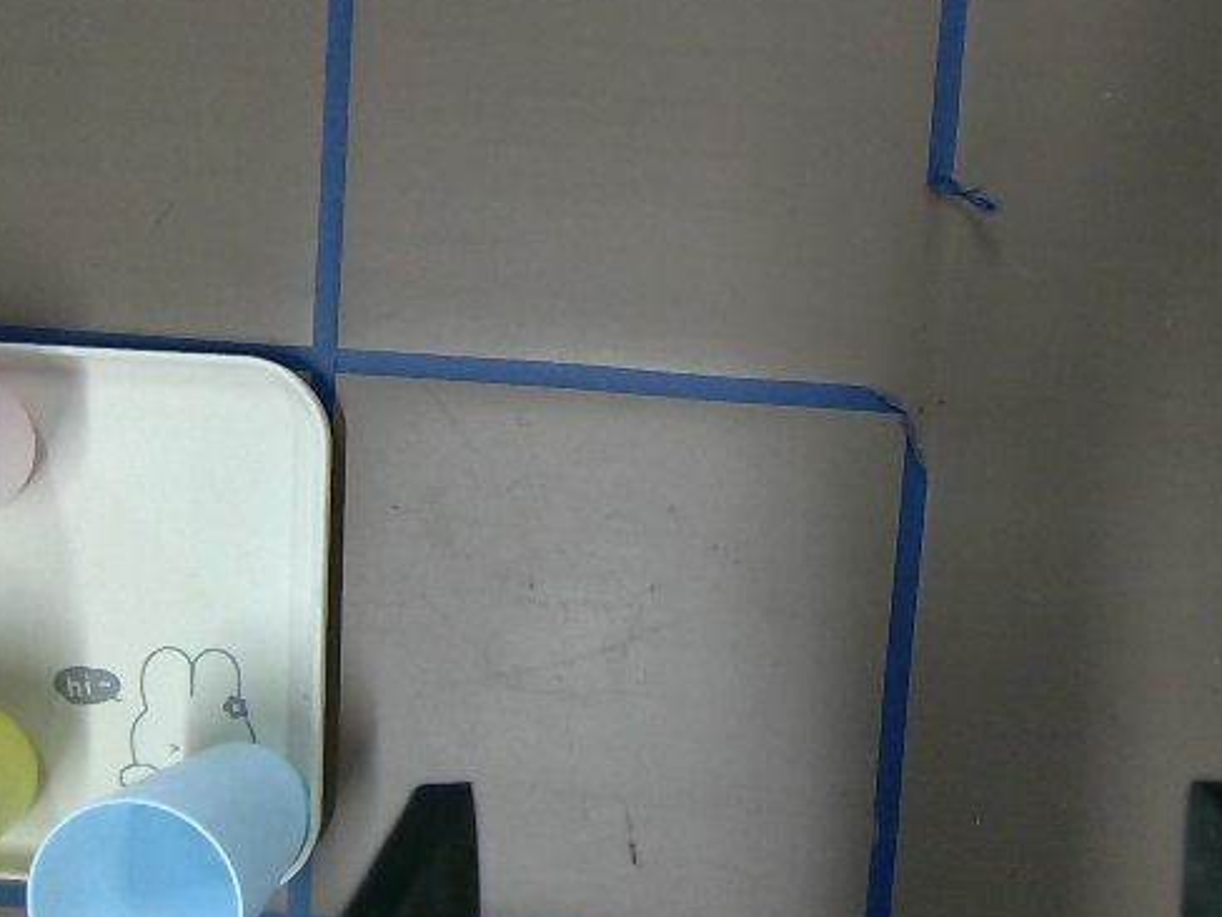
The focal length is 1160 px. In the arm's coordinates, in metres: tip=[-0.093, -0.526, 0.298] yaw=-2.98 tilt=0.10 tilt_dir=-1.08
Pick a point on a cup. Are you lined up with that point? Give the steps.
Cup: pixel (154, 878)
Where the gripper would land: (815, 516)
Error right in the image ≈ -0.261 m
Error up in the image ≈ -0.135 m
Image right, in the arm's axes = (cos(yaw), sin(yaw)) = (cos(-2.98), sin(-2.98)) = (-0.987, -0.161)
Image up, in the arm's axes = (-sin(yaw), cos(yaw)) = (0.161, -0.987)
Move = error right * image right + error up * image up = -0.261 * (-0.987, -0.161) + (-0.135) * (0.161, -0.987) = (0.236, 0.175) m
Target = tip + move = (-0.093, -0.526) + (0.236, 0.175) = (0.143, -0.351) m
Distance to move = sqrt(0.236^2 + 0.175^2) = 0.294 m
Lined up (within 0.02 m)? 0.294 >= 0.02, so no
